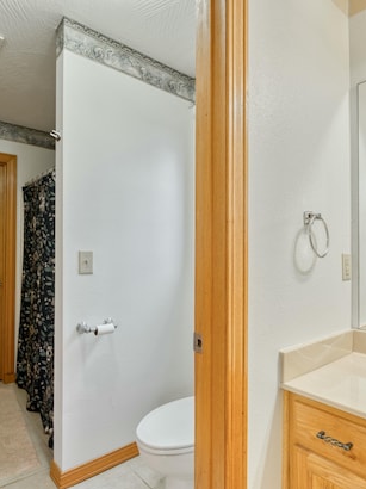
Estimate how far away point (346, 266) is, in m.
1.387
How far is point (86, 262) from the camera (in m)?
1.774
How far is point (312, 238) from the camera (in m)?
1.205
